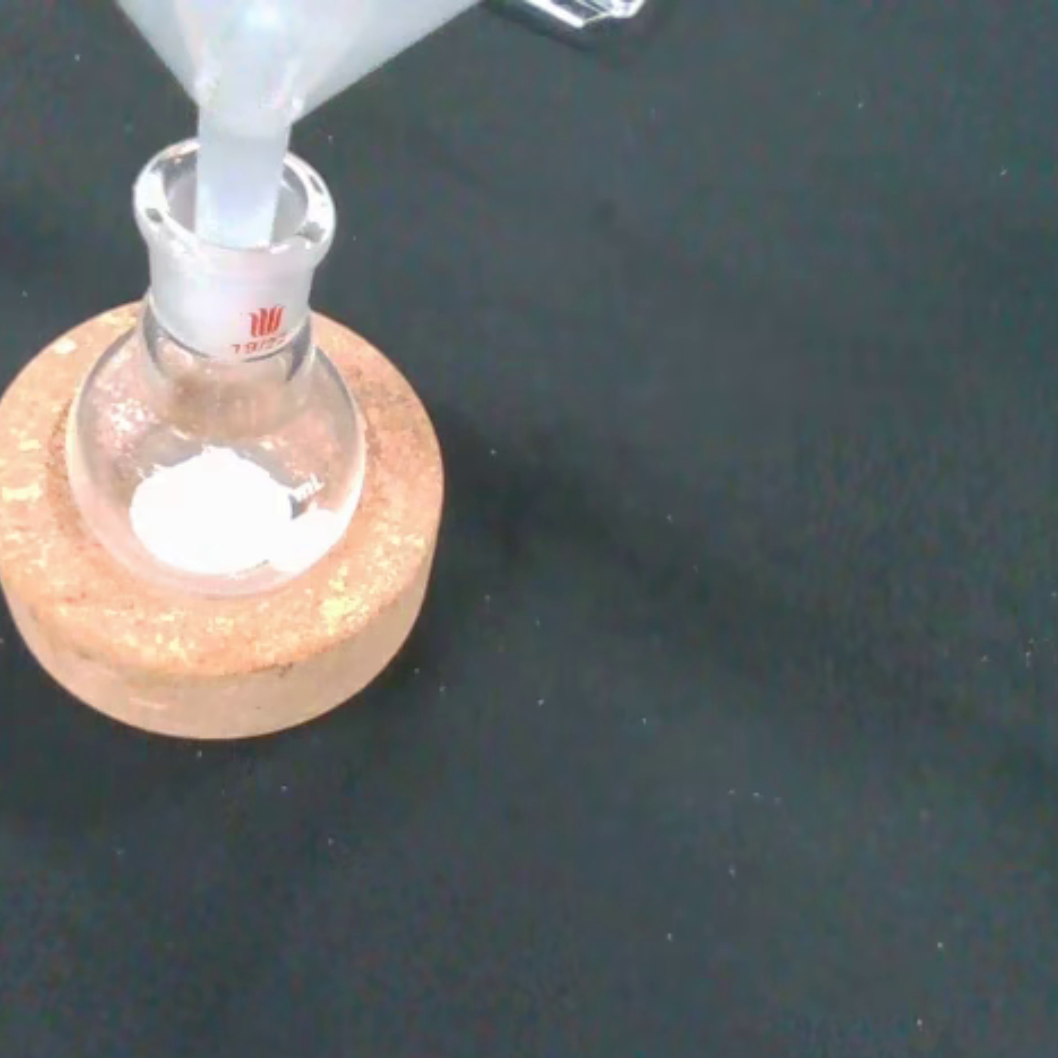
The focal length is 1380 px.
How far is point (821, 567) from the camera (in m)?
0.29
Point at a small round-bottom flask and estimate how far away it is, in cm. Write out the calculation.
Location: (216, 429)
Edge pixels: (94, 368), (334, 368)
Size in the image = 334 - 94 = 240 px
Actual size ≈ 3.9 cm
Depth = focal length * actual size / size in the image = 1380 * 3.9 / 240 = 22.4 cm
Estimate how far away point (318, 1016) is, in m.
0.23
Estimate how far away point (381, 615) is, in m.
0.24
